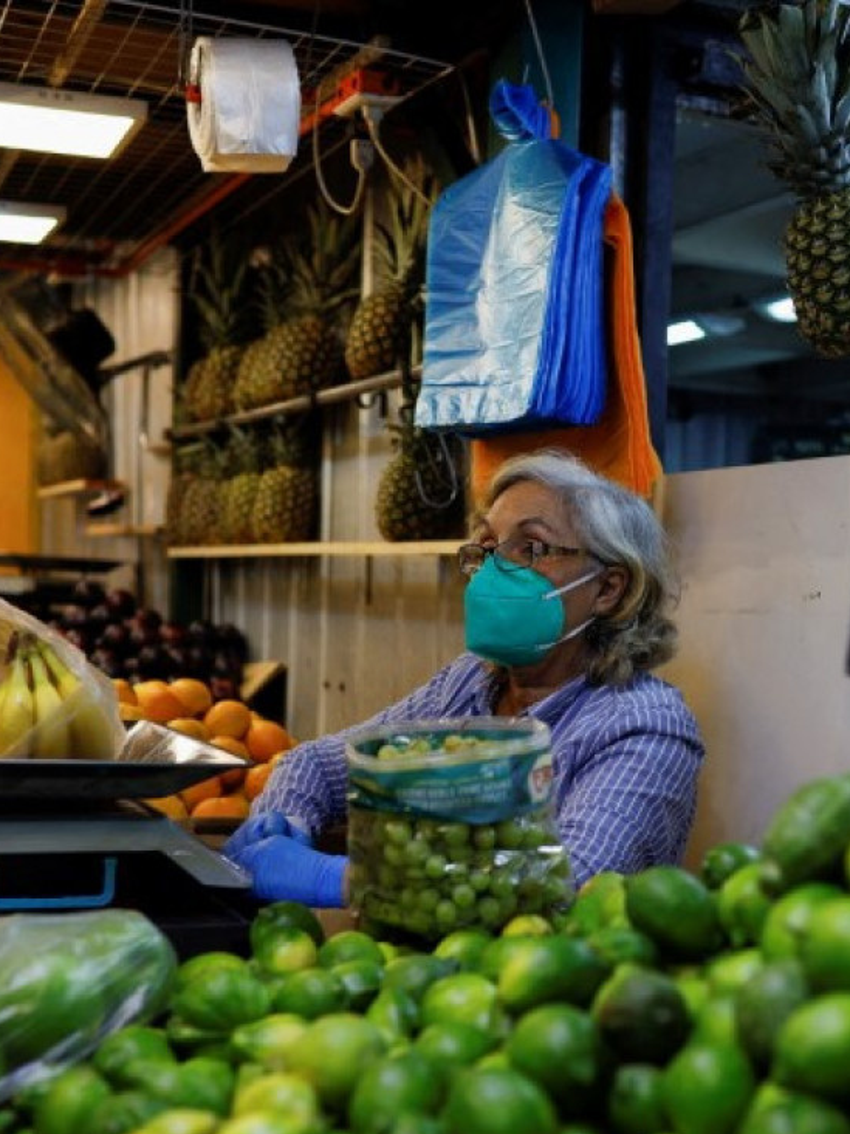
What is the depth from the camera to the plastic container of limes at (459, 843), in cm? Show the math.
Opposite edges: (346, 860), (569, 860)
Real size parallel to the image plane: about 27.3 cm
Size in pixels = 569 - 346 = 223 px
Focal length: about 1580 px
Distance from the camera = focal length * real size / size in pixels = 1580 * 27.3 / 223 = 193.4 cm
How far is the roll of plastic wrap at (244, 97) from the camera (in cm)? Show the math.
Opposite edges: (243, 37), (243, 174)
Real size parallel to the image plane: about 33.1 cm
Size in pixels = 174 - 37 = 137 px
Distance from the camera = focal length * real size / size in pixels = 1580 * 33.1 / 137 = 381.7 cm
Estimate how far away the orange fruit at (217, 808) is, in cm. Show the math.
Opposite edges: (193, 807), (249, 806)
Real size parallel to the image plane: about 14.8 cm
Size in pixels = sqrt((249 - 193)^2 + (807 - 806)^2) = 56 px
Distance from the camera = focal length * real size / size in pixels = 1580 * 14.8 / 56 = 417.6 cm
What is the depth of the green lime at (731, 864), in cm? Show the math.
Opposite edges: (703, 882), (756, 847)
Real size parallel to the image plane: about 6.5 cm
Size in pixels = sqrt((756 - 703)^2 + (882 - 847)^2) = 64 px
Distance from the camera = focal length * real size / size in pixels = 1580 * 6.5 / 64 = 160.5 cm
